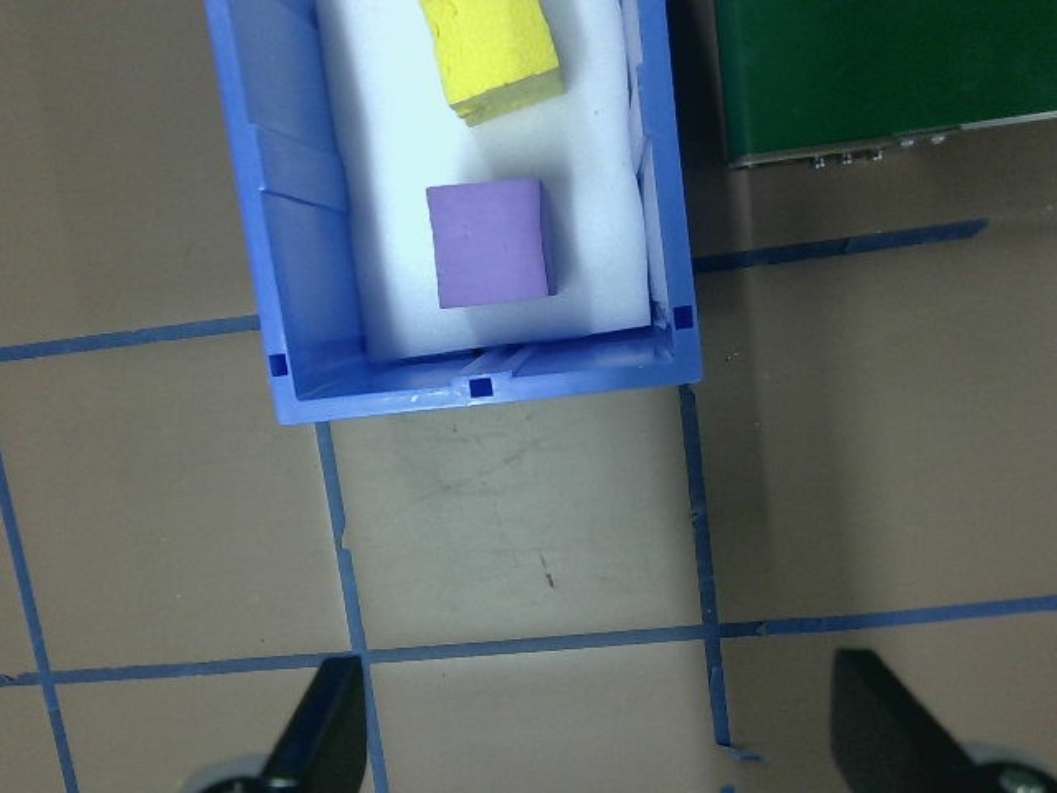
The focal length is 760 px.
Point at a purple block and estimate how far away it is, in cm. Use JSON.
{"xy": [489, 223], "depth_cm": 40.0}
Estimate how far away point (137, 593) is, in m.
0.545
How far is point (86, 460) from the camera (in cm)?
53.1
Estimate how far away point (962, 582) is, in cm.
48.4
